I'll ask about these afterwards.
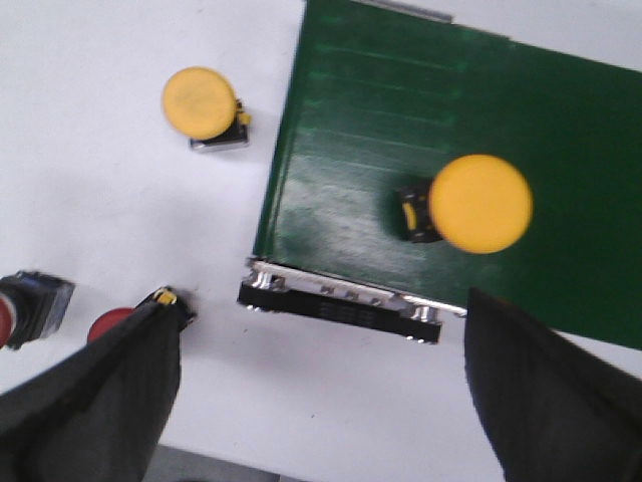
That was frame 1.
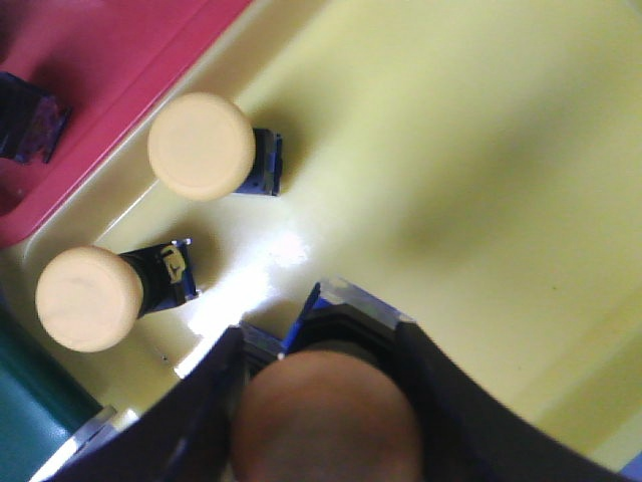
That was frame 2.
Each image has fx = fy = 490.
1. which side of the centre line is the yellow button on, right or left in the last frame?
left
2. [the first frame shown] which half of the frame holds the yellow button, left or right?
right
